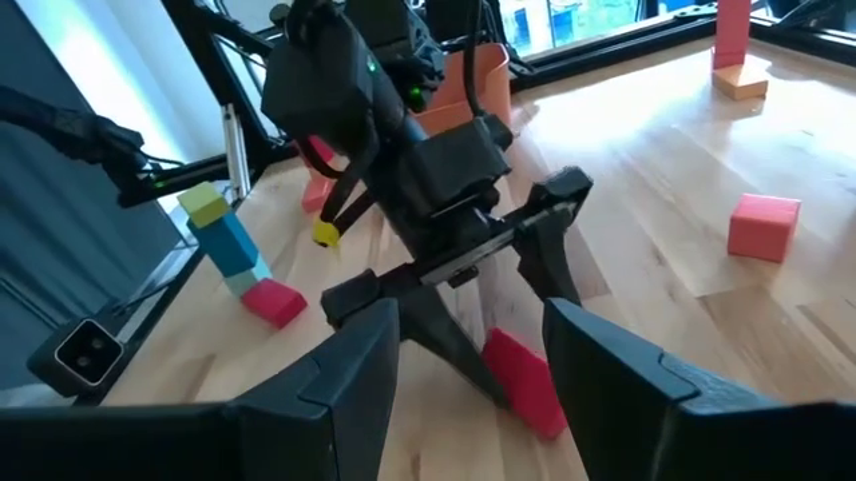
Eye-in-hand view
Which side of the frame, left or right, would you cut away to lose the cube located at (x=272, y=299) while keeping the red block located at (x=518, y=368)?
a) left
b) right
a

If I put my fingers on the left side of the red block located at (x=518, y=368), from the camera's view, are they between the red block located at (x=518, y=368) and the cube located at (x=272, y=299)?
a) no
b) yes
b

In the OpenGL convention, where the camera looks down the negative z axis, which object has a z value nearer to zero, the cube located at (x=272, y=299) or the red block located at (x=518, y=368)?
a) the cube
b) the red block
b

